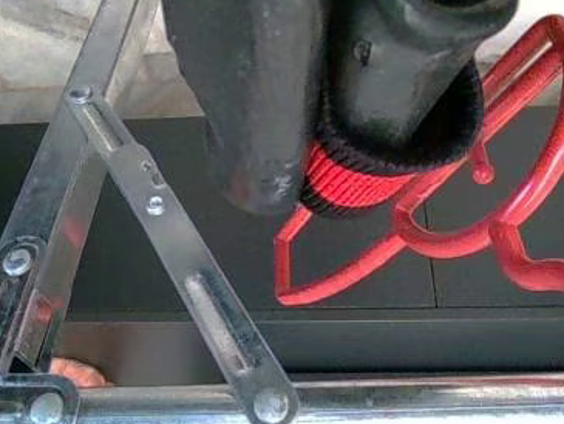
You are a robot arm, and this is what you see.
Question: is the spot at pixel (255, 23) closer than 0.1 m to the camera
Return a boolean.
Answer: True

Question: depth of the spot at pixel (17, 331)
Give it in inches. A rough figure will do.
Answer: 8 in.

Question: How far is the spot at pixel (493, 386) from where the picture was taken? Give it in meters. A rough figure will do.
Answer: 0.16 m.

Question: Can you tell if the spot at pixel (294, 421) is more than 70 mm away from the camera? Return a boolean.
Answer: True

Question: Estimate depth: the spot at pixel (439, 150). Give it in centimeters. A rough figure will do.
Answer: 8 cm.

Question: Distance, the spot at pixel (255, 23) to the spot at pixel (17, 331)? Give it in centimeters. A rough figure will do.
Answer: 15 cm.

